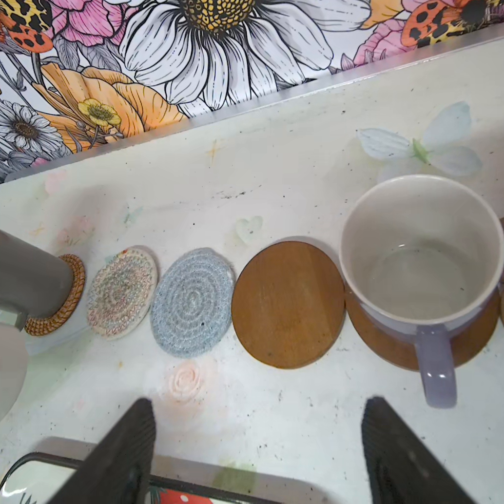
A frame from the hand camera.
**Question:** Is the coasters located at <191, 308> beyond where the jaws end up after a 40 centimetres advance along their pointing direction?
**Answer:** No

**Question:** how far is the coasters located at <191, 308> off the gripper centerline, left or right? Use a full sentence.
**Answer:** Lining my fingers up with the coasters located at <191, 308> takes a sideways move of 6.6 centimetres left.

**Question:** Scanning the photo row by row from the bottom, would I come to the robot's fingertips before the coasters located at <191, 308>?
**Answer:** Yes.

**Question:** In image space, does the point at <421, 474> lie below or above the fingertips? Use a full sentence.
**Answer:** The point at <421, 474> appears below the fingertips in the shot.

